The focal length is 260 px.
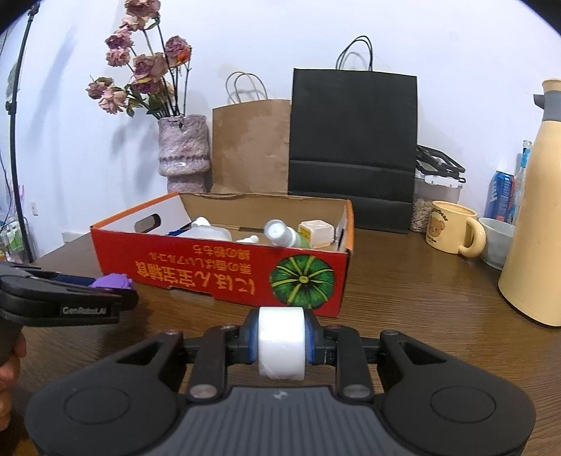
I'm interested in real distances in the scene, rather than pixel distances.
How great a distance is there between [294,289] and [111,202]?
0.905m

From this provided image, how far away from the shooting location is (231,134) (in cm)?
57.2

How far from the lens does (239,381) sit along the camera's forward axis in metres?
0.167

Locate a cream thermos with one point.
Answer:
(536, 210)

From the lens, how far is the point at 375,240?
45.5cm

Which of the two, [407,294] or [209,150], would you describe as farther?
[209,150]

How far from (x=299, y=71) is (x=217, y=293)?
17.97 inches

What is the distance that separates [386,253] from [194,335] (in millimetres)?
319

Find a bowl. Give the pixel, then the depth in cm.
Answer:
[498,239], 31.9 cm

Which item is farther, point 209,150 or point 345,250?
point 209,150

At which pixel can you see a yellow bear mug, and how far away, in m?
(452, 231), 0.388 m

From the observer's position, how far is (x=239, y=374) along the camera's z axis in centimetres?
17.4

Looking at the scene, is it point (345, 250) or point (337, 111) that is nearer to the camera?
point (345, 250)

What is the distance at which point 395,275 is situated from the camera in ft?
1.086

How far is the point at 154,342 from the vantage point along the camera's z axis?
0.256 ft

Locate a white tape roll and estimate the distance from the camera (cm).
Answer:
(281,341), 9.9 cm

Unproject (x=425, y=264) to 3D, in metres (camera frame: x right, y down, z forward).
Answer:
(0.222, 0.017, 0.361)

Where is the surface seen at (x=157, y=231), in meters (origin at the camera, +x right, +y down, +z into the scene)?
(-0.215, -0.038, 0.415)

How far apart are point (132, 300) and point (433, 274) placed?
373 millimetres

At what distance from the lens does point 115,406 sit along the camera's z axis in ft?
0.140

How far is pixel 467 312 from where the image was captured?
0.245m
